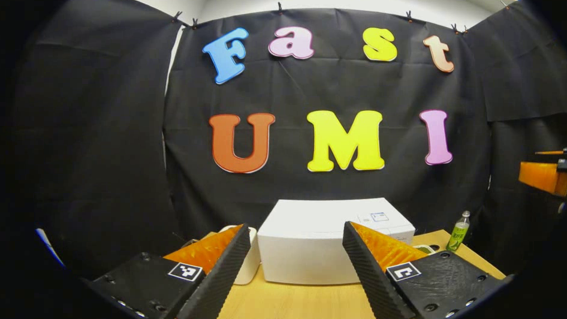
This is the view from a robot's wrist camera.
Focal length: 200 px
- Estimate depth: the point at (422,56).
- 682 mm
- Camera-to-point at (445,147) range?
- 684 mm
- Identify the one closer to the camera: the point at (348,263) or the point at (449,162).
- the point at (348,263)
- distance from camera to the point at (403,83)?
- 731 mm
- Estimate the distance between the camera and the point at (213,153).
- 838 mm
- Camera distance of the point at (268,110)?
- 821 mm
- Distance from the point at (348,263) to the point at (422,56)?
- 1132 mm
